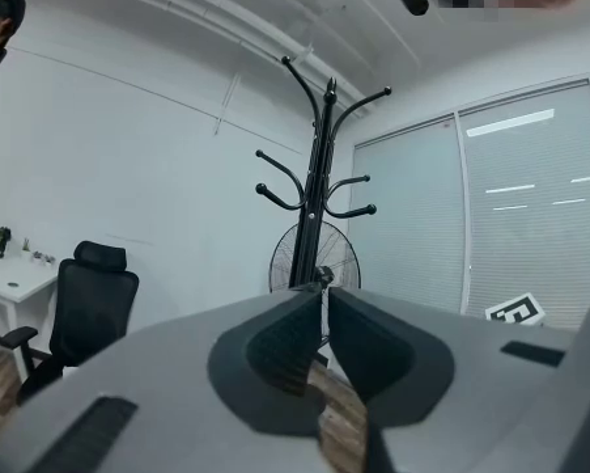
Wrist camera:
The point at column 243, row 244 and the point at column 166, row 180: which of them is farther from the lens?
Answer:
point at column 243, row 244
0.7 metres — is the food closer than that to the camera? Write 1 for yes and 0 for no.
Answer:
Food not found
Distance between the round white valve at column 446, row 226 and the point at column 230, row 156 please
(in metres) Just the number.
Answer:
Not in frame
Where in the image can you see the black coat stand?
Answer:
column 326, row 144
